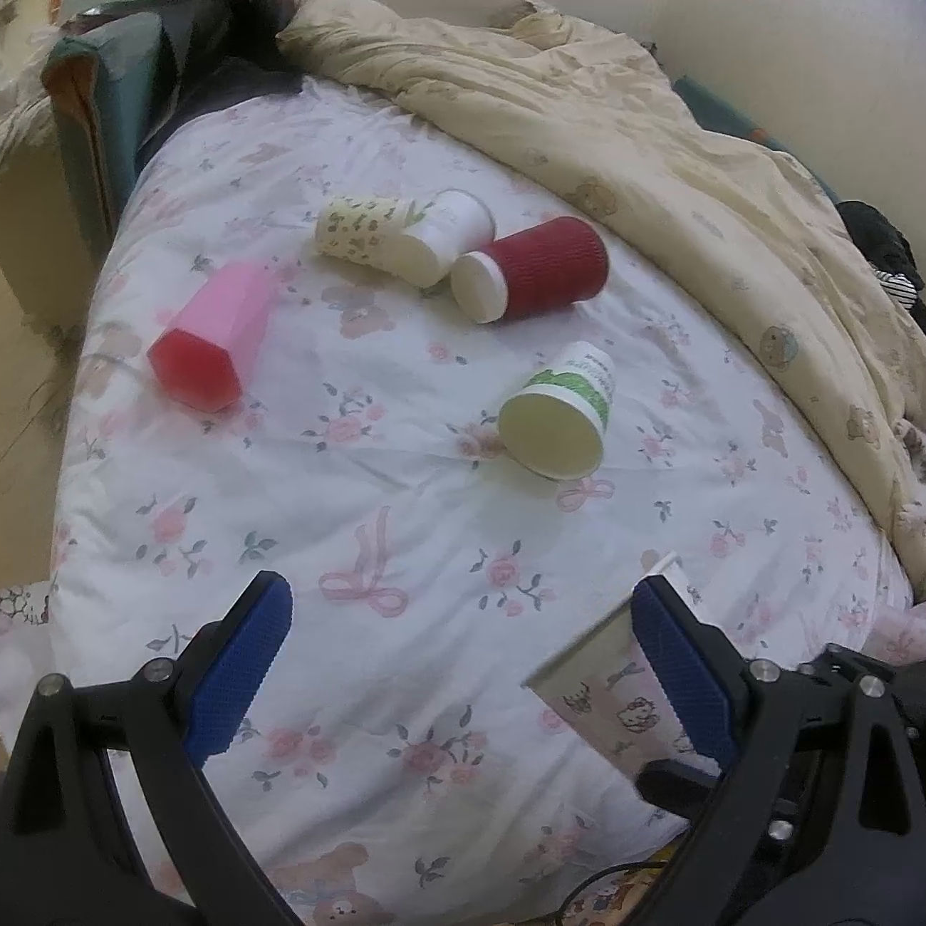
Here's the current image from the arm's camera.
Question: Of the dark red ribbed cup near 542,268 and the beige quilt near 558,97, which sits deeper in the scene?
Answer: beige quilt

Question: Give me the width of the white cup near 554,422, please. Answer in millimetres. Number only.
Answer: 64

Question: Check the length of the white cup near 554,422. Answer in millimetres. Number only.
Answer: 90

